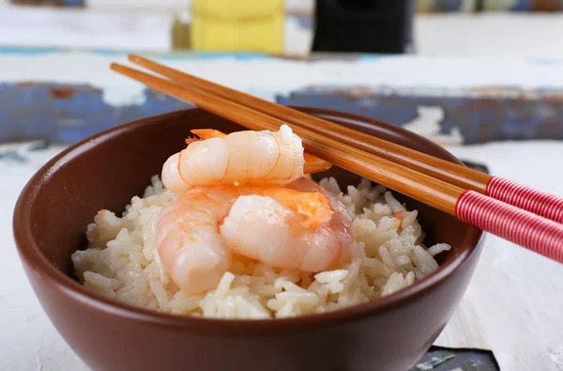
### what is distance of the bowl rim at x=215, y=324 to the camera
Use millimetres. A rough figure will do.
227

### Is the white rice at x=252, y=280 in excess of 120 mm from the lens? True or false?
true

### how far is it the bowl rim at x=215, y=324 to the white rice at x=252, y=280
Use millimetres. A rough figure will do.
37

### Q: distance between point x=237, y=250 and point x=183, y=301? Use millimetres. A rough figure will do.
20

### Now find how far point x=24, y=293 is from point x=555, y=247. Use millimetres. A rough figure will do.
183

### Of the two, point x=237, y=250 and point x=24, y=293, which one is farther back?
point x=24, y=293

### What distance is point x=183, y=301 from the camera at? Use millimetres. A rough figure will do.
256

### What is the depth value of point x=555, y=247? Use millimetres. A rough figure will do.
240

